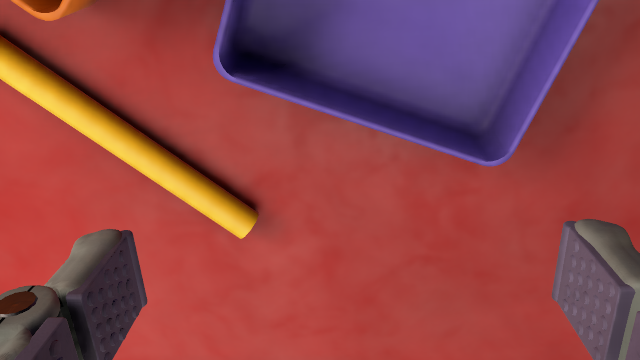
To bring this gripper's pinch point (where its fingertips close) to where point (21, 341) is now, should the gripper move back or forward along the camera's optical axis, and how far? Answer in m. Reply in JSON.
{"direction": "back", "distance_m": 0.040}

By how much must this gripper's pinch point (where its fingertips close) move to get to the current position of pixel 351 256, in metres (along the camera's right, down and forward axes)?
(0.011, 0.021, 0.154)

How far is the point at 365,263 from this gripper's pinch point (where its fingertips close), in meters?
0.16

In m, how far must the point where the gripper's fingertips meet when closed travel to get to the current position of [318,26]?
0.13

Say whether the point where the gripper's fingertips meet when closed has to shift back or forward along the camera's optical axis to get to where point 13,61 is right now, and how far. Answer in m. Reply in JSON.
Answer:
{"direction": "forward", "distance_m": 0.097}

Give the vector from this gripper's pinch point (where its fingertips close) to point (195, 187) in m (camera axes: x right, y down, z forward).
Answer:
(-0.067, -0.017, 0.122)

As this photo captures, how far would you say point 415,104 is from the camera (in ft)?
0.81

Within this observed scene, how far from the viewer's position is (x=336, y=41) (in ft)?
0.78

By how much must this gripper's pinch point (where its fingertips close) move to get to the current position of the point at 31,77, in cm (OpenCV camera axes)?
(-13.4, -6.6, 9.9)

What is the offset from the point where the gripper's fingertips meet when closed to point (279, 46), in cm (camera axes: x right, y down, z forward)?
(-2.4, -8.0, 10.0)

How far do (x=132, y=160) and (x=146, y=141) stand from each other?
0.036ft

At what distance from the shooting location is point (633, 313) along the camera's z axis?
107 mm

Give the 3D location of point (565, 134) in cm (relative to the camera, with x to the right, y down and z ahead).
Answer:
(11.7, -2.2, 25.6)

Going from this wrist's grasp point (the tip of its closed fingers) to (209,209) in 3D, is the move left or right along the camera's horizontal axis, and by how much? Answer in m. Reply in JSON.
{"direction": "left", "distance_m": 0.061}

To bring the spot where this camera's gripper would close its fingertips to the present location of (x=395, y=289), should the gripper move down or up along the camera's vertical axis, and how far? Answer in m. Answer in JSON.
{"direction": "down", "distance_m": 0.041}

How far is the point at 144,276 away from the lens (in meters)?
0.30

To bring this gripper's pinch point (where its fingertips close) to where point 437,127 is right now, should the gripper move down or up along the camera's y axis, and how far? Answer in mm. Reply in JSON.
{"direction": "up", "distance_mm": 45}

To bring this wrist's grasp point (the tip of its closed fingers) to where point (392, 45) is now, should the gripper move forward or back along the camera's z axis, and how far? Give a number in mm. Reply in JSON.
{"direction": "forward", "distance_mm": 98}

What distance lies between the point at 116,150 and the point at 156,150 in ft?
0.06

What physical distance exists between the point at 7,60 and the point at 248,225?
130mm
